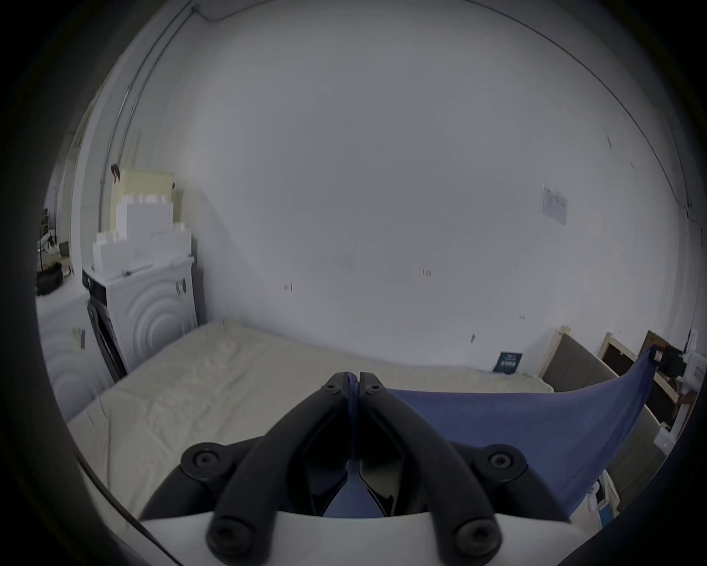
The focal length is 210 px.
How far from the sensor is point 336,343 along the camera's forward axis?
105.1cm

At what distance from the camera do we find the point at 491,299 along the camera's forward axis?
88.0 cm

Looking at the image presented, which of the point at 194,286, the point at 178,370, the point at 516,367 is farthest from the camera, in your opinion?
the point at 194,286

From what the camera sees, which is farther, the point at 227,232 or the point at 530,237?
the point at 227,232

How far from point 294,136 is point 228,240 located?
2.121 ft

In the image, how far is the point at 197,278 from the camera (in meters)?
1.098

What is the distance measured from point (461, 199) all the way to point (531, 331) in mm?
834

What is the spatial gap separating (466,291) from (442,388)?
46.0 cm

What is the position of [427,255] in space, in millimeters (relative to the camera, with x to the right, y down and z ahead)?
(322, -124, 879)

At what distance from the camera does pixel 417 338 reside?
0.979 m

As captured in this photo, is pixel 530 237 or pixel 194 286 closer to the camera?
pixel 530 237

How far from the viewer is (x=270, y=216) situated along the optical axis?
93.6 centimetres

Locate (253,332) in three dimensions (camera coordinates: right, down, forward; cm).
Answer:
(-52.6, 25.9, 99.7)

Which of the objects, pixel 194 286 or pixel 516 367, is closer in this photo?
pixel 516 367

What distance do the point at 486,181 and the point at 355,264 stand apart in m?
0.722

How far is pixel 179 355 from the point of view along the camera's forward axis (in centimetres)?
66.4

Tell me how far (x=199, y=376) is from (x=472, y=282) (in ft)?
4.069

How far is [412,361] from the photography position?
1.012m

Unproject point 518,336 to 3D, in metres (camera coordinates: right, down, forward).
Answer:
(0.909, 0.293, 0.897)

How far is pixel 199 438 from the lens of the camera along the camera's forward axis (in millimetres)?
384

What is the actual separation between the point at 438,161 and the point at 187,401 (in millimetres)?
1352

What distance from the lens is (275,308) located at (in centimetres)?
105.8

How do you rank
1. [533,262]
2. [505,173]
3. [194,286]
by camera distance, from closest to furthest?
[505,173] → [533,262] → [194,286]
